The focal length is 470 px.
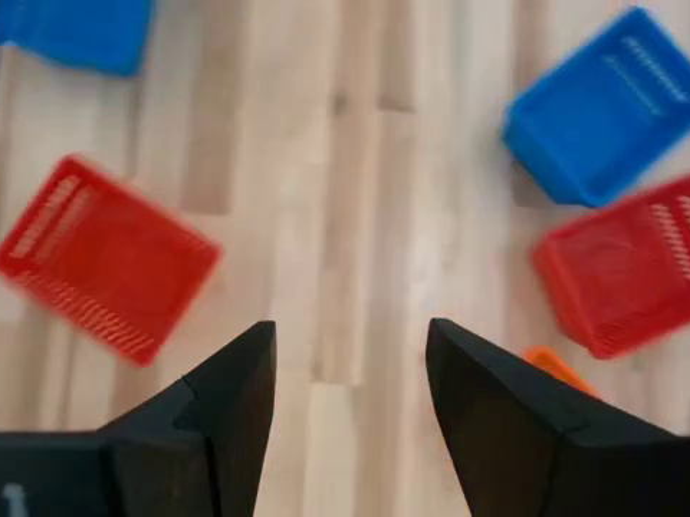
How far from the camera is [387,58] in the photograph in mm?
495

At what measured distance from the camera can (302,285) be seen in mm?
470

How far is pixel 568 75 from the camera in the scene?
49.1 centimetres

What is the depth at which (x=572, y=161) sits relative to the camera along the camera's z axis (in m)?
0.48

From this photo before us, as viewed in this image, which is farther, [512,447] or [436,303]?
[436,303]

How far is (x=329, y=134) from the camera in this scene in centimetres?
48.4

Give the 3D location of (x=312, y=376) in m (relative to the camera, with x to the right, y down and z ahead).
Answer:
(-0.033, 0.119, 0.463)

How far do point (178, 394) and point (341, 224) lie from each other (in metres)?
0.42

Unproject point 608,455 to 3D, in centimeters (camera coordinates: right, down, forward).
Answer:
(2.9, 2.2, 5.3)

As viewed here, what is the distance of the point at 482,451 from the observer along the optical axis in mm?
80

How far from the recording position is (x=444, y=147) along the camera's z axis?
0.49m

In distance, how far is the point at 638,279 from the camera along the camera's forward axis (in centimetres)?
47.3

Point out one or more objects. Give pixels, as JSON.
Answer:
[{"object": "orange basket", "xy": [557, 369]}]

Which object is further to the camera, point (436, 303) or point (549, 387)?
point (436, 303)

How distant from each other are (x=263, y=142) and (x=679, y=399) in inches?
19.02

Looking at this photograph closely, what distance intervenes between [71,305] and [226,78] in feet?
0.92

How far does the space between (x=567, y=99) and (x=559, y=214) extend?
119 millimetres

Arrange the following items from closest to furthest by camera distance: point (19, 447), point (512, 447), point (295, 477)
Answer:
1. point (19, 447)
2. point (512, 447)
3. point (295, 477)
